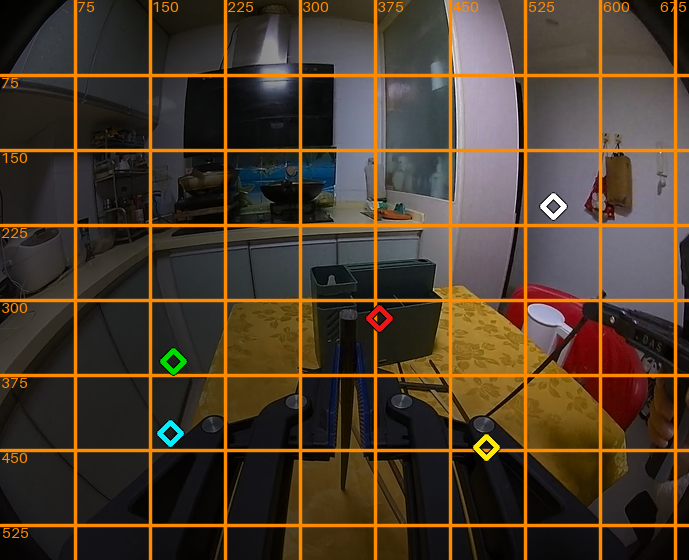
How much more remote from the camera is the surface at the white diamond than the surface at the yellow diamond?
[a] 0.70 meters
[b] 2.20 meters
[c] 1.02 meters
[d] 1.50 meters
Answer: d
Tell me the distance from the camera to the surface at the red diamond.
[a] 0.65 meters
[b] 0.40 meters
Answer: b
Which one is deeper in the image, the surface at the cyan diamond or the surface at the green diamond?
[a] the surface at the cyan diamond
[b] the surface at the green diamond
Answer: b
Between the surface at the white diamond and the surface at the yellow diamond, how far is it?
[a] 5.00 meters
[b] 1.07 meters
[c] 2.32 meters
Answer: c
